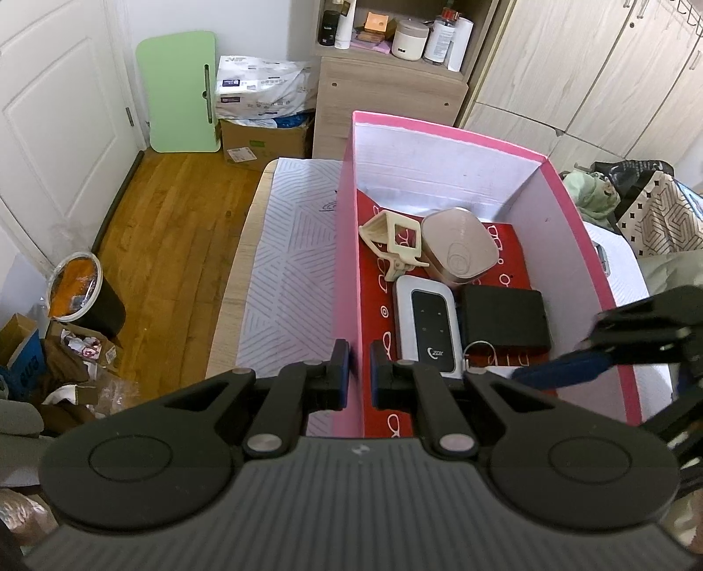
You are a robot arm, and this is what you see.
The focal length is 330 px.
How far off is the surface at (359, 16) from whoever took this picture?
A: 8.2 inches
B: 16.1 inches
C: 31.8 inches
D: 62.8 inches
C

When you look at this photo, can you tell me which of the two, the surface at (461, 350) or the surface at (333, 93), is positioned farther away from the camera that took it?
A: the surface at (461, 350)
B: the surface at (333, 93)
B

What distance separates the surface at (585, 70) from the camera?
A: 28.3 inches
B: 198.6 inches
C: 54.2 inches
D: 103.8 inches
A

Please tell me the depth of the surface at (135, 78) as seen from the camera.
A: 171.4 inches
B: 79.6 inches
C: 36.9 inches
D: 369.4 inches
C

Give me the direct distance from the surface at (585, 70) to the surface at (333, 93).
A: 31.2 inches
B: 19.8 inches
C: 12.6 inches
A

